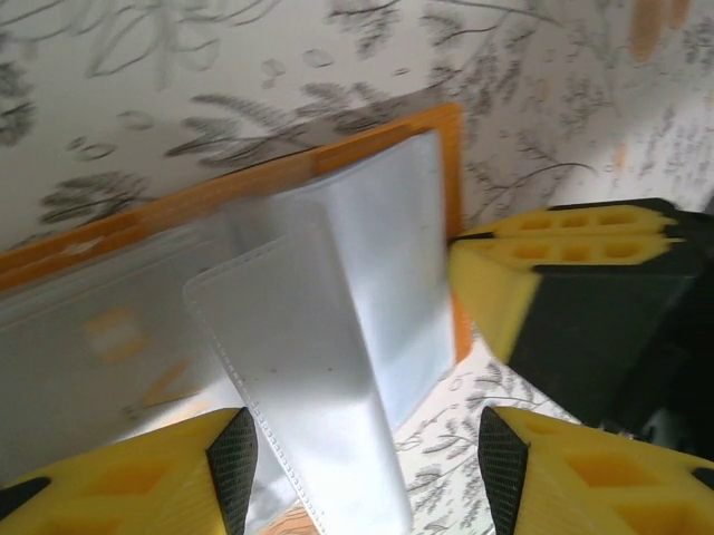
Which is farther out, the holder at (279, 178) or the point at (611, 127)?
point at (611, 127)

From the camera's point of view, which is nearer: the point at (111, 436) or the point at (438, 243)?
point at (111, 436)

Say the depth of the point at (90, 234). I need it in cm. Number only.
8.8

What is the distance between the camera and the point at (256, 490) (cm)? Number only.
12.3

